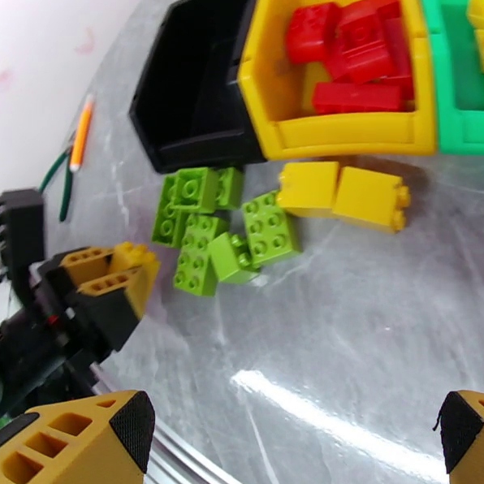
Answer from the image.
Suppose the image is mirrored so that its left and right trade places. Is the green container at (473, 127) then on the left or right side?
Left.
Assuming x increases rightward, does the green container at (473, 127) have a smaller x-coordinate than the image's centre pixel?
No.
